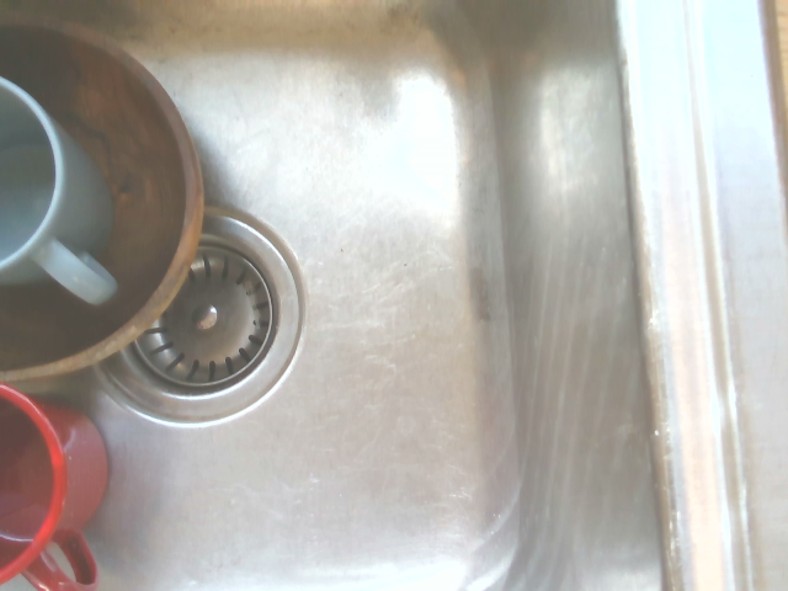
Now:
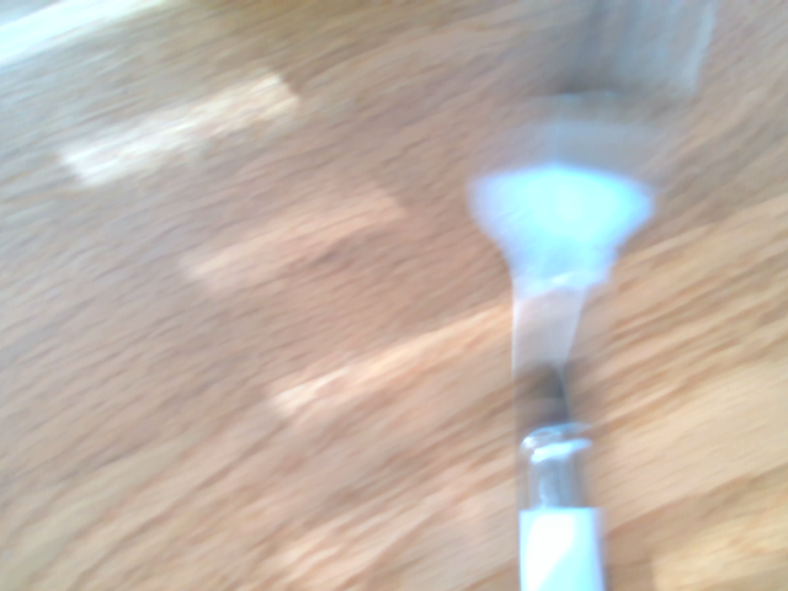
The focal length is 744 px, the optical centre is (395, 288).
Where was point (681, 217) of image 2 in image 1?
out of view
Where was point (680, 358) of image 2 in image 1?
out of view
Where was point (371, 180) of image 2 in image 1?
out of view
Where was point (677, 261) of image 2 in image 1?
out of view
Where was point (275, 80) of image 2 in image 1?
out of view
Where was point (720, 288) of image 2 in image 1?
out of view
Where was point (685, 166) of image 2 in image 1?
out of view
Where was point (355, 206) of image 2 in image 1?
out of view
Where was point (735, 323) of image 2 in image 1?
out of view
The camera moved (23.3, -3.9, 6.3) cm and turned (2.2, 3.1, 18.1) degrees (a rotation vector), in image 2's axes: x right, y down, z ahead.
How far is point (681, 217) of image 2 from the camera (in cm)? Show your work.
Match in image 1: out of view, so can't triangulate
Depth ≈ 35.2 cm
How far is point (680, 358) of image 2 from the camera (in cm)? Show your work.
Match in image 1: out of view, so can't triangulate
Depth ≈ 34.5 cm
